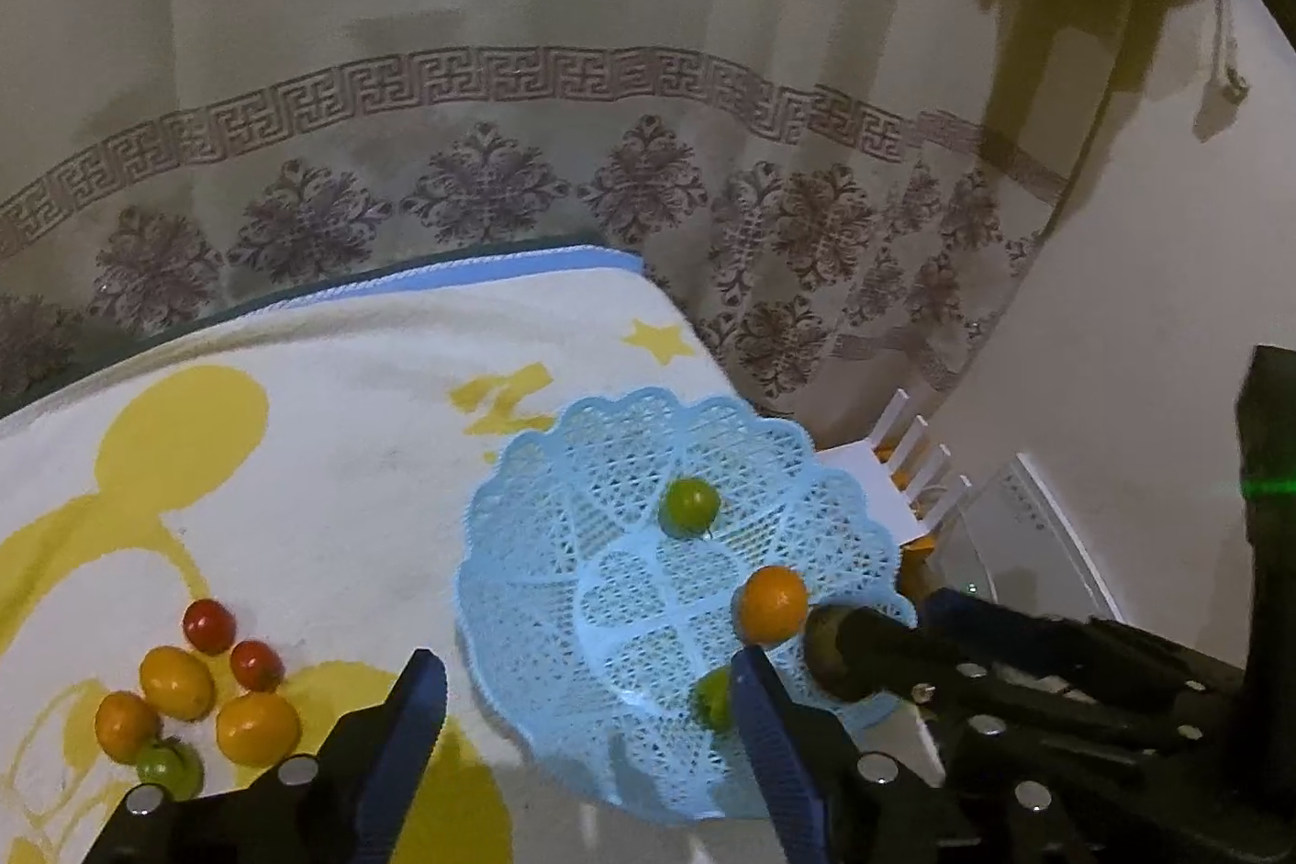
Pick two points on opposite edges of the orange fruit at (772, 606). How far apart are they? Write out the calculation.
Physical size ≈ 3.8 cm
Endpoints: (772, 566), (772, 644)
Apparent size = 644 - 566 = 78 px
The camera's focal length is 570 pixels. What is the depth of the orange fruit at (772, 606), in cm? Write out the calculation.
Depth = focal length × physical size / apparent size = 570 × 3.8 / 78 = 27.8 cm
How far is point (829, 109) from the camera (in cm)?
37.8
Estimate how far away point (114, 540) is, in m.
0.27
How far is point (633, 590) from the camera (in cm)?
28.5
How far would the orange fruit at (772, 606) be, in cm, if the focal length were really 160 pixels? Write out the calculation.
Depth = focal length × physical size / apparent size = 160 × 3.8 / 78 = 7.8 cm
